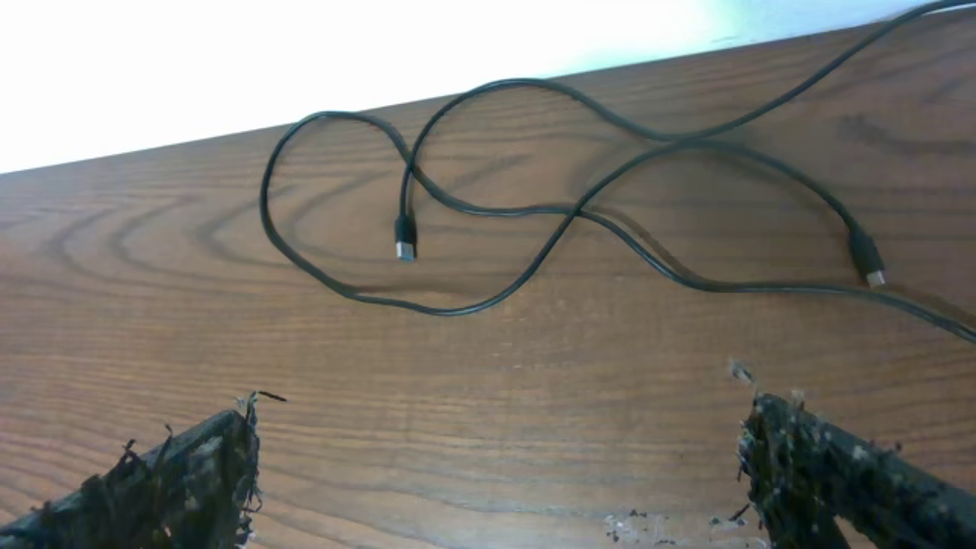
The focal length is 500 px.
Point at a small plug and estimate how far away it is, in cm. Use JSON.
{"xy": [404, 223], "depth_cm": 36.9}
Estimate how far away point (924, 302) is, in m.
0.264
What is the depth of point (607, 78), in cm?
36.2
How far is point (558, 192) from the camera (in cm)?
34.9
